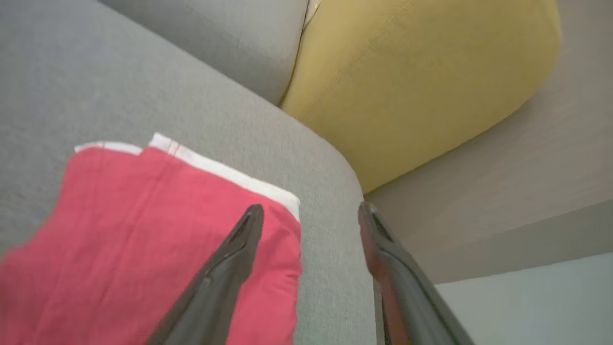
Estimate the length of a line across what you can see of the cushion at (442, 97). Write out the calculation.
Actual size: about 43.6 cm
Endpoints: (283, 97), (531, 97)
Apparent size = 531 - 283 = 248 px
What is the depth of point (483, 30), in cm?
29.3
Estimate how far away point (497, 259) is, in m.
0.41
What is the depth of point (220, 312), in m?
0.06
